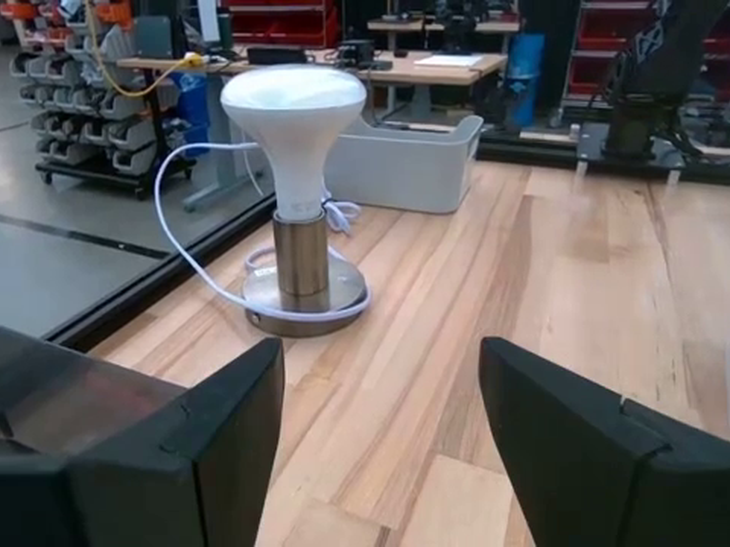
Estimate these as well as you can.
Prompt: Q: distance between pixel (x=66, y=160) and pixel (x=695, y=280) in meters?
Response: 3.60 meters

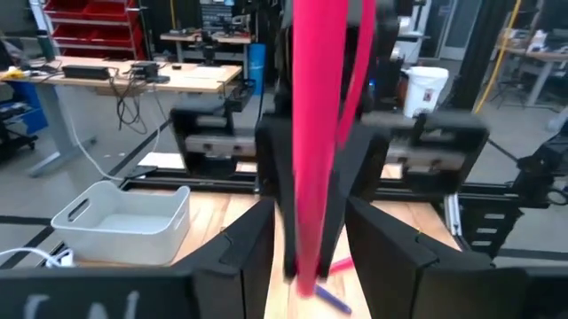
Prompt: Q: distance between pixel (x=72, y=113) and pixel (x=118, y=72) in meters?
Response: 1.85 meters

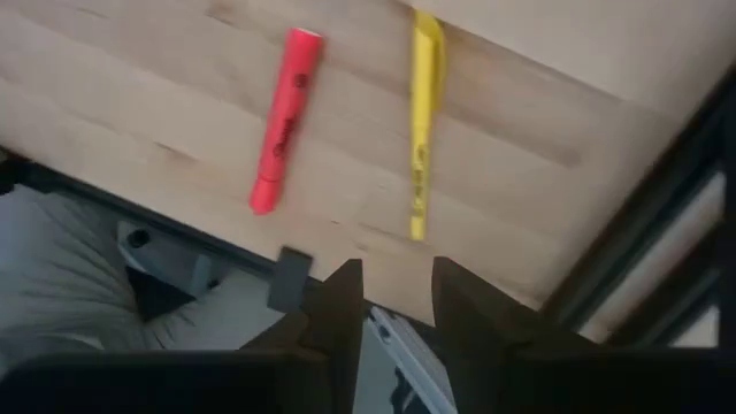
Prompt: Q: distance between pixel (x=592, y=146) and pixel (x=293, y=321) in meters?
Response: 0.21 meters

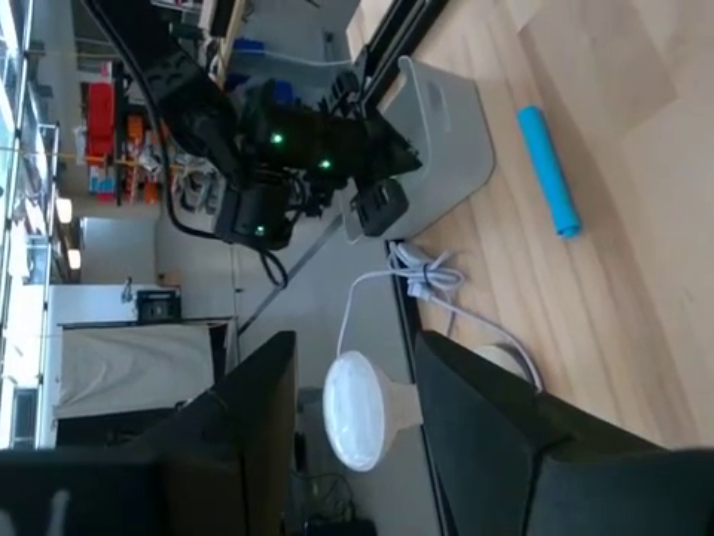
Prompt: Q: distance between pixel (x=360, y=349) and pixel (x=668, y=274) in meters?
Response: 2.37 meters

